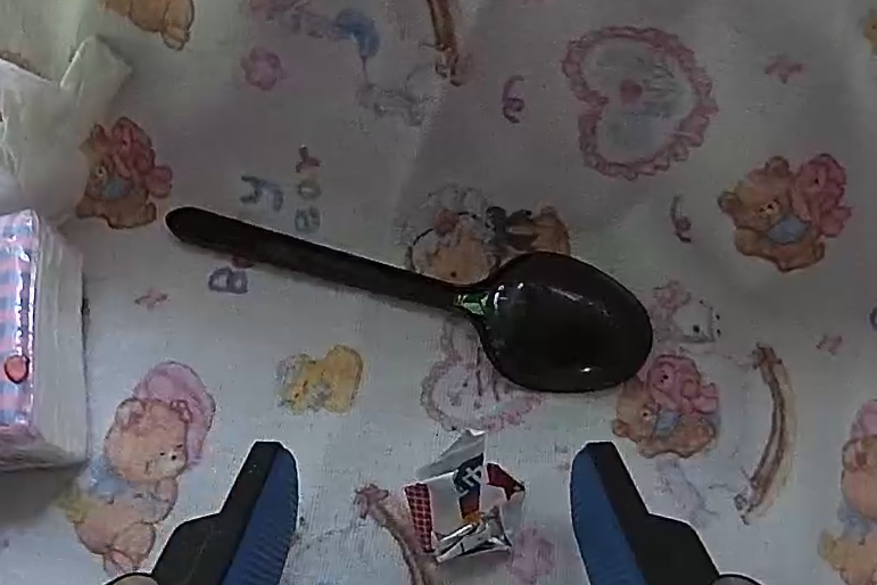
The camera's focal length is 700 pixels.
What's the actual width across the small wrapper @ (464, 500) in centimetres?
2.2 centimeters
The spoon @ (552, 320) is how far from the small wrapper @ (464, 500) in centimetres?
4.2 centimeters
